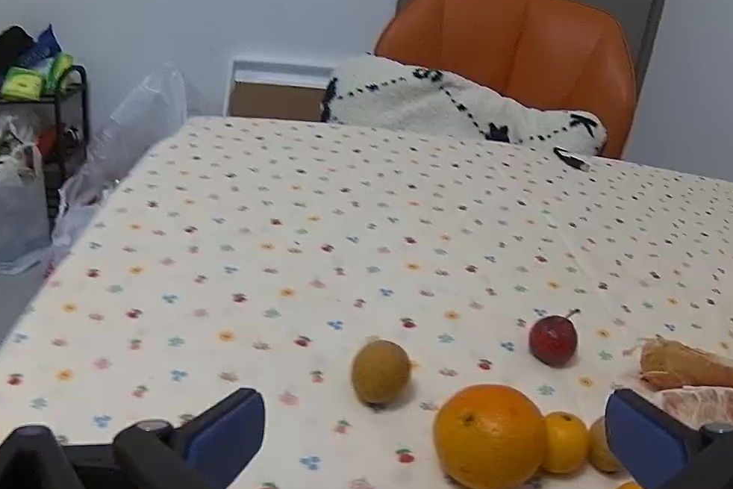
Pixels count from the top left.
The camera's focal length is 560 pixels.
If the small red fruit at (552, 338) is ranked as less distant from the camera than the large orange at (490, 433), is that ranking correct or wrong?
Wrong.
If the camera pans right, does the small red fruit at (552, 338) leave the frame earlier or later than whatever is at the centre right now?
Later.
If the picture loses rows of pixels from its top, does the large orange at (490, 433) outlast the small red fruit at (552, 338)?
Yes.
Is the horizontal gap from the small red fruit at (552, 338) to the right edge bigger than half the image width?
No.
